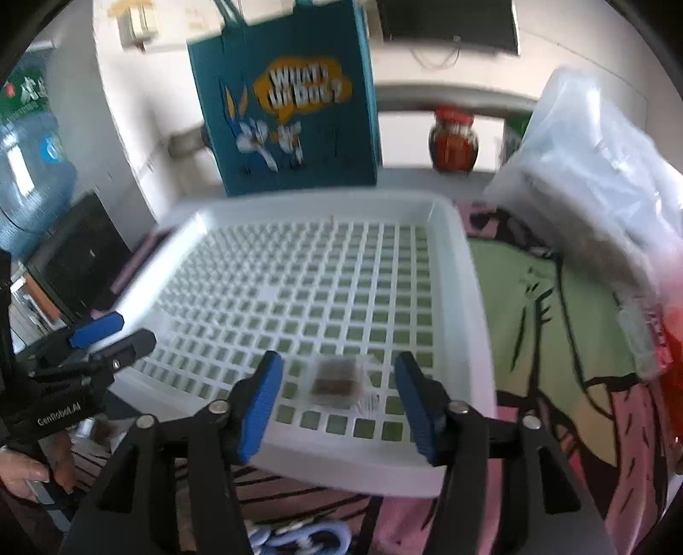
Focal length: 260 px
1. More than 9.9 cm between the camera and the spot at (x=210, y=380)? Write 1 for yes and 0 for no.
1
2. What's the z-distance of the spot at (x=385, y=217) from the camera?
Approximately 25.8 cm.
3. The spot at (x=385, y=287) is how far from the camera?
Approximately 20.0 cm.
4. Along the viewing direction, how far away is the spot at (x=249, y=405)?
Approximately 7.8 cm.
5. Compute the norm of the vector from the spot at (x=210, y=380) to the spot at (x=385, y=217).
Approximately 21.8 cm.
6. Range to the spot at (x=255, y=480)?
Approximately 12.1 cm.
